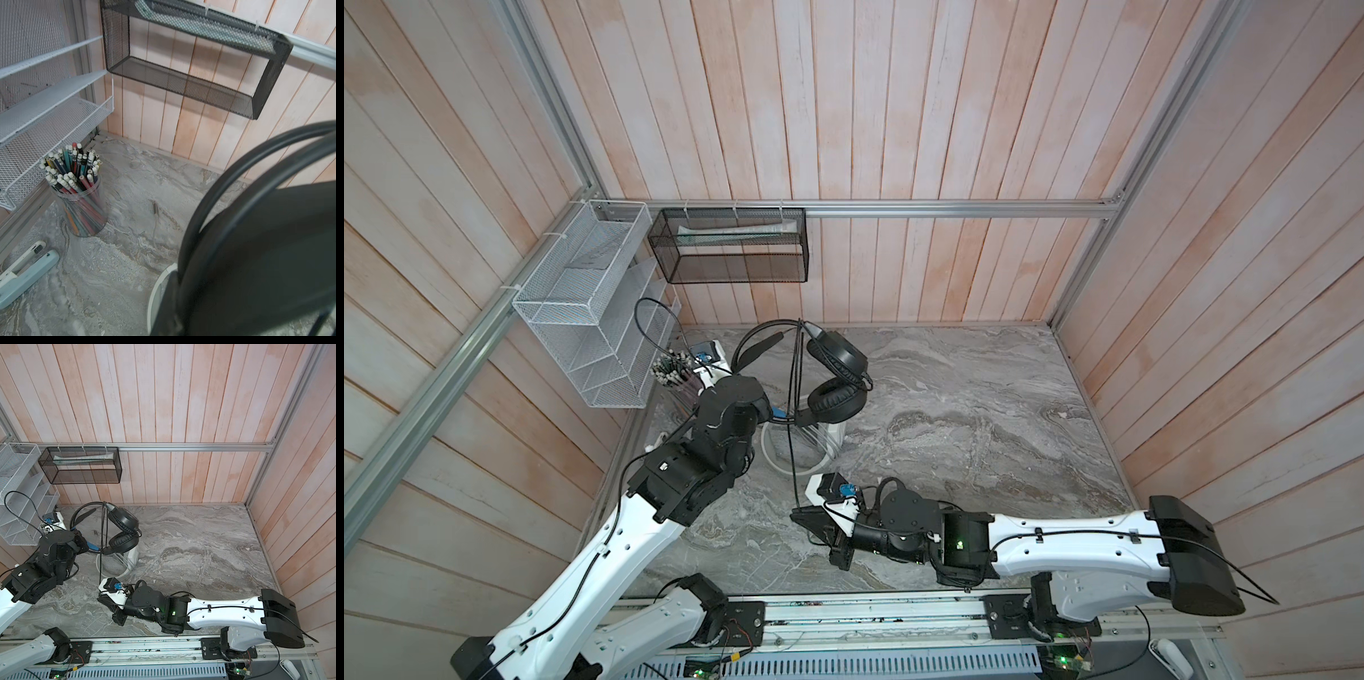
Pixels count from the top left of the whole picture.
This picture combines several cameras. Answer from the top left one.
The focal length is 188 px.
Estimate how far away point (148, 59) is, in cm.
50.4
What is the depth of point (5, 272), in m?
0.33
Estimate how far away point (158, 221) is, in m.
0.48
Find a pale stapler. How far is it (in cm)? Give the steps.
Location: (19, 276)
Edge pixels: (11, 265), (30, 286)
Size in pixels = √((30 − 11)² + (286 − 265)²) = 28 px
Physical size ≈ 4.8 cm
Distance from the camera = focal length × physical size / size in pixels = 188 × 4.8 / 28 = 32.2 cm
